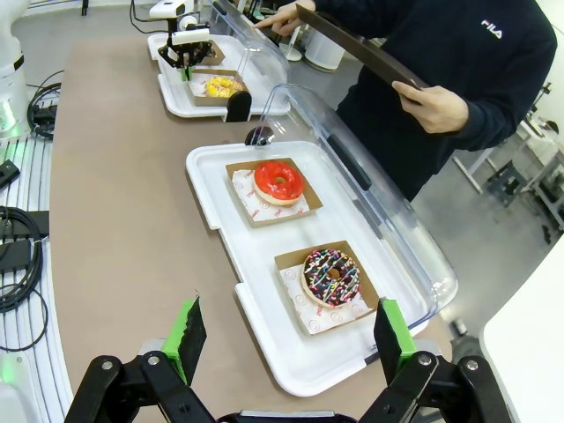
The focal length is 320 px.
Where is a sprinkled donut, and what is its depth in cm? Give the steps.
Location: (331, 273)
Edge pixels: (330, 248), (330, 307)
Apparent size = 307 - 248 = 59 px
Actual size ≈ 9.2 cm
Distance = focal length × actual size / apparent size = 320 × 9.2 / 59 = 49.9 cm
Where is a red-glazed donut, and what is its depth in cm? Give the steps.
Location: (278, 184)
Edge pixels: (254, 183), (302, 183)
Apparent size = 302 - 254 = 48 px
Actual size ≈ 8.9 cm
Distance = focal length × actual size / apparent size = 320 × 8.9 / 48 = 59.3 cm
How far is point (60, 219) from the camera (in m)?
0.42
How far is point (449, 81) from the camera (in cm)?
56.5
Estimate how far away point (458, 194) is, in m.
2.64
